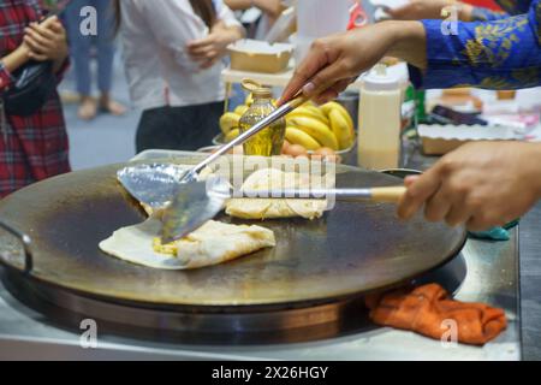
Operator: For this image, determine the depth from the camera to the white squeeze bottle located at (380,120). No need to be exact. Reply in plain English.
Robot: In camera coordinates, the white squeeze bottle located at (380,120) has a depth of 2.1 m.
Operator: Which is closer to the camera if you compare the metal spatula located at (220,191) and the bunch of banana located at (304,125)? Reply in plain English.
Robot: Of the bunch of banana located at (304,125) and the metal spatula located at (220,191), the one nearer the lens is the metal spatula.
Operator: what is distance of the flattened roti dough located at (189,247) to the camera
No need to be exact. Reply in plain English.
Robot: From the viewpoint of this photo, the flattened roti dough located at (189,247) is 1.5 m away.
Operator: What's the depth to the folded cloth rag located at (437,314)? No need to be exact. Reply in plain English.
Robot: The estimated depth of the folded cloth rag located at (437,314) from the camera is 1.4 m.
